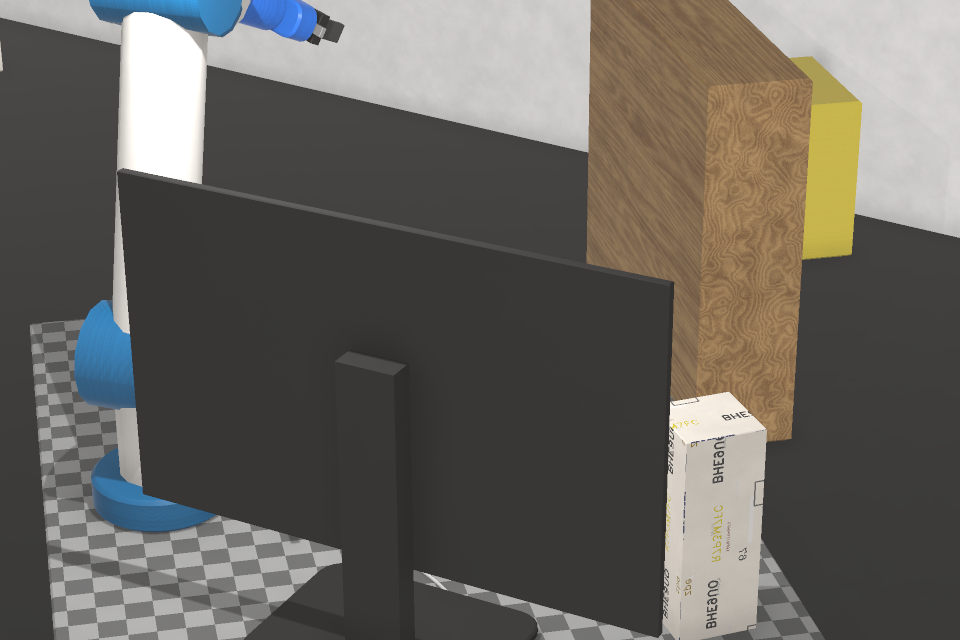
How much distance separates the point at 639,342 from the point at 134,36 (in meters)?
0.594

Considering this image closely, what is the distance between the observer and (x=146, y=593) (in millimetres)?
2032

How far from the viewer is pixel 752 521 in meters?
1.925

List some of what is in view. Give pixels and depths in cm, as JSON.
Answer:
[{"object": "box", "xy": [713, 517], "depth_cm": 190.9}]

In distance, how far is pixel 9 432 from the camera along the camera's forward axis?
368.3 centimetres

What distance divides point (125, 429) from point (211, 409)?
0.202 meters

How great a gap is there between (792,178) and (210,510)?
5.443ft

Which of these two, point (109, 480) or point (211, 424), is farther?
point (109, 480)

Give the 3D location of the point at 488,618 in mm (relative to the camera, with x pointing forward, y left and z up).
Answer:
(1974, -7, -261)

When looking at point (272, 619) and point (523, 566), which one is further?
point (272, 619)

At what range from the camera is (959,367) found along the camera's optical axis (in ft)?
12.716

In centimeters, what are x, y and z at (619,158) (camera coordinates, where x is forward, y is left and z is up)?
(389.5, -24.1, 27.9)

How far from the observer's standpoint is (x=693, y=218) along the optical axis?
3489 mm

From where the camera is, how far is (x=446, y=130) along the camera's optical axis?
492.7 cm

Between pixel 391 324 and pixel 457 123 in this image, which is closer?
pixel 391 324

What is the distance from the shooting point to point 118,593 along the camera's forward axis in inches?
80.03

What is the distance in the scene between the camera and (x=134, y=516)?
2119mm

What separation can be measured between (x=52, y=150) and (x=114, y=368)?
284.2cm
